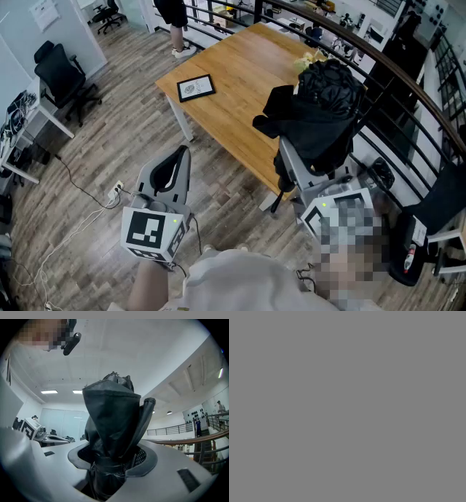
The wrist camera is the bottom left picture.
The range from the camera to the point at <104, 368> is 197 cm.
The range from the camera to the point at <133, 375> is 183 cm.
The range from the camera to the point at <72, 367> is 164 cm.
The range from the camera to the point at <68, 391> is 284 cm.
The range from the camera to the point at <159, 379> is 89 cm.
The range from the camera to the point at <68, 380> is 216 cm.
